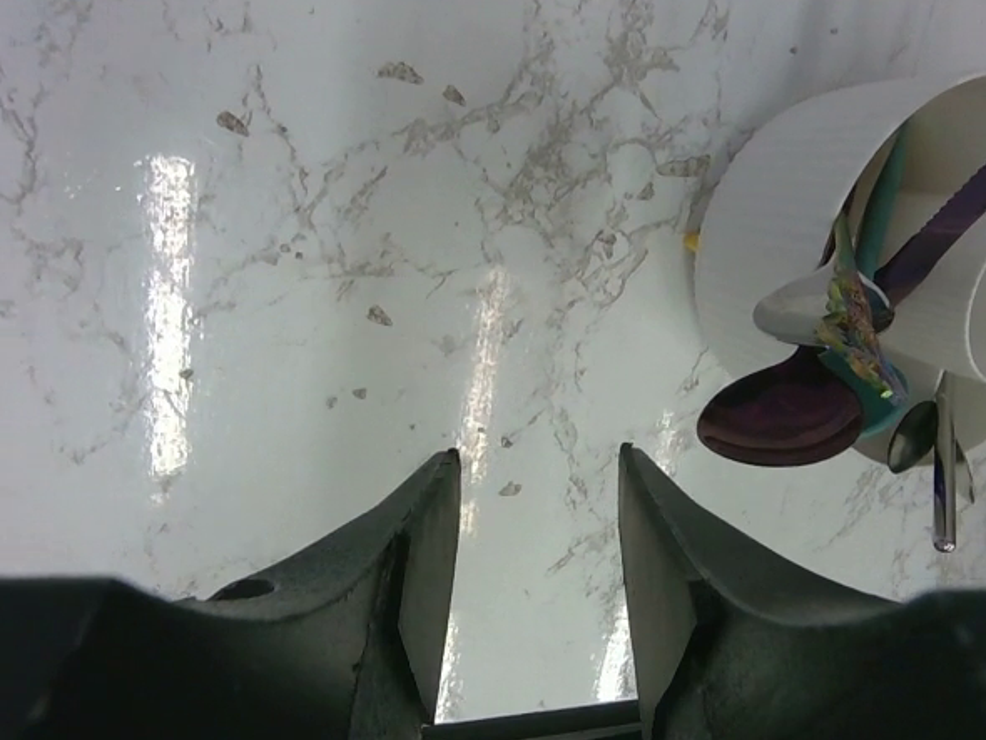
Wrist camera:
Seen from the camera, the glossy purple spoon at (x=782, y=428) lies at a depth of 6.3 in.
The left/right gap between the gripper fingers and the glossy purple spoon at (x=782, y=428) measures 2.4 in right.
